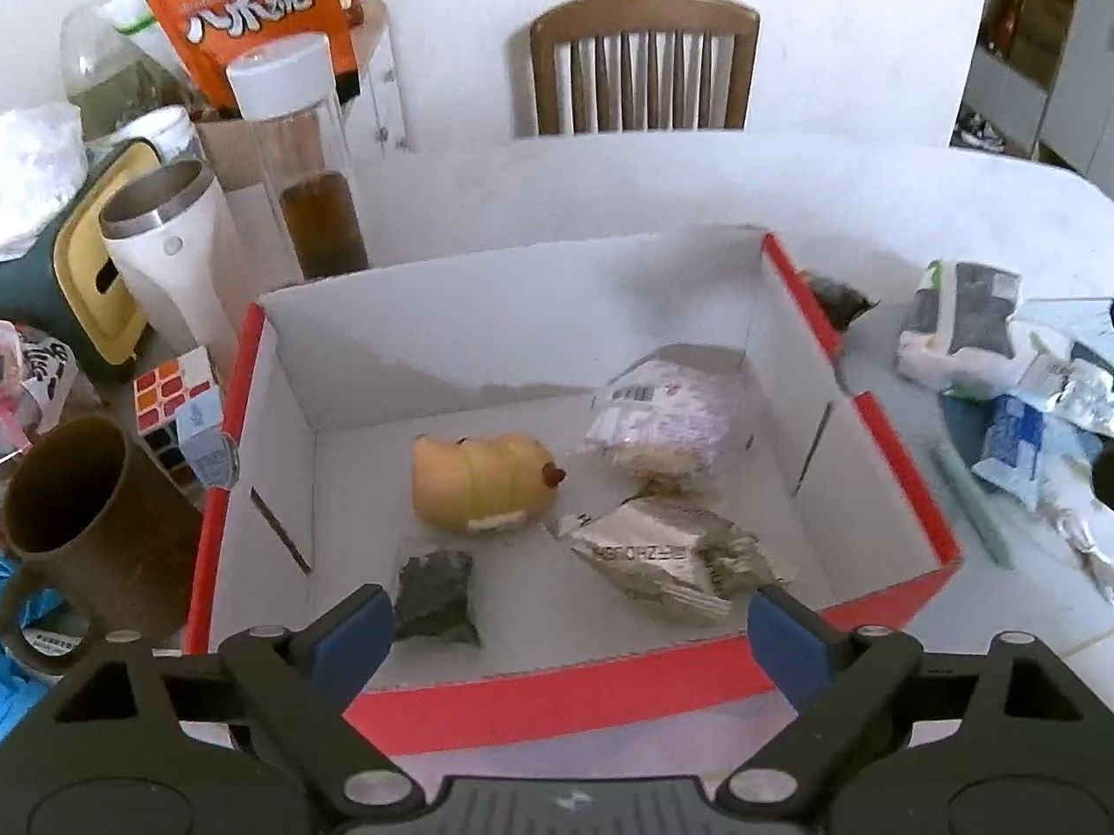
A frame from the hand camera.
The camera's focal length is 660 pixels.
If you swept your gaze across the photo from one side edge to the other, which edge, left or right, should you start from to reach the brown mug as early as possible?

left

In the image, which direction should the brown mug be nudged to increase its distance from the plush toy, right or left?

left

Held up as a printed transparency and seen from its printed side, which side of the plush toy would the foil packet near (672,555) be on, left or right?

right

